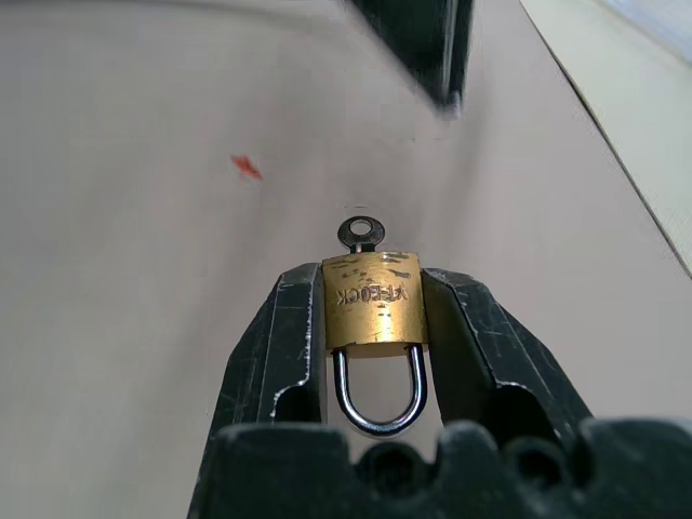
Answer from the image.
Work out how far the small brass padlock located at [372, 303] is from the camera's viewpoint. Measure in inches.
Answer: ~3.5 in
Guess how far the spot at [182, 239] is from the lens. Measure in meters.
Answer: ~0.162 m
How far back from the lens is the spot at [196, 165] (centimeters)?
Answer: ~17.9 cm
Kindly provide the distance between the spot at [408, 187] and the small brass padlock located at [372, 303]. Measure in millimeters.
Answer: ~124 mm
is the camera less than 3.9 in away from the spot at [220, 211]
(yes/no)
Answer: no
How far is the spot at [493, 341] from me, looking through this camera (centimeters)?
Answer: ~6.7 cm
